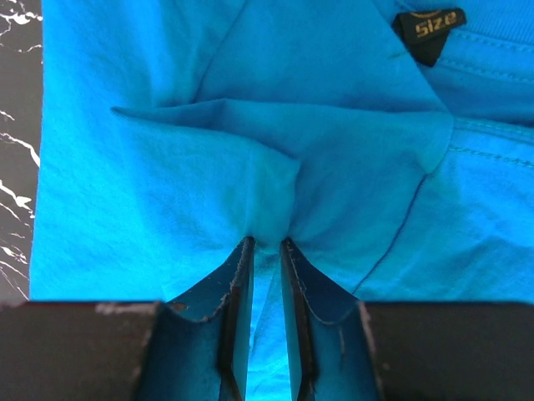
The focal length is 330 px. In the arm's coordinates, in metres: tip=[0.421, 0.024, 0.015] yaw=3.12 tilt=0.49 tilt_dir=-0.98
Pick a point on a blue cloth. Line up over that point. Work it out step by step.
Blue cloth: at (206, 125)
Going straight down, the gripper lands at: (267, 245)
Gap right in the image ≈ -0.026 m
Gap up in the image ≈ 0.052 m
Image right, in the arm's axes = (cos(yaw), sin(yaw)) = (cos(3.12), sin(3.12)) = (-1.000, 0.022)
Image up, in the arm's axes = (-sin(yaw), cos(yaw)) = (-0.022, -1.000)
Move = gap right * image right + gap up * image up = -0.026 * (-1.000, 0.022) + 0.052 * (-0.022, -1.000) = (0.025, -0.053) m
Goal = tip + move = (0.421, 0.024) + (0.025, -0.053) = (0.446, -0.029) m
Distance to move = sqrt(0.025^2 + (-0.053)^2) = 0.059 m
Lined up before the move (within 0.02 m)? 0.059 >= 0.02, so no
